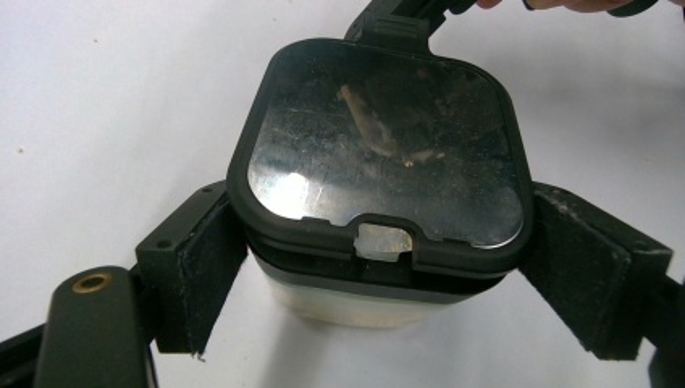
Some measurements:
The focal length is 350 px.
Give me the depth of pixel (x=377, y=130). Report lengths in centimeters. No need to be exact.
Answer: approx. 9 centimeters
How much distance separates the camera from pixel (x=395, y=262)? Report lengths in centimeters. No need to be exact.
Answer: approx. 8 centimeters
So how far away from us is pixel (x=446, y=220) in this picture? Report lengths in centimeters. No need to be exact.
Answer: approx. 8 centimeters
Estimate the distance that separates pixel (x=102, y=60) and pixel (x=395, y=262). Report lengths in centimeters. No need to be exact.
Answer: approx. 23 centimeters
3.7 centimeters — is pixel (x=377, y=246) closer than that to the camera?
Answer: no
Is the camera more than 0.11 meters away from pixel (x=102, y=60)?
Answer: yes
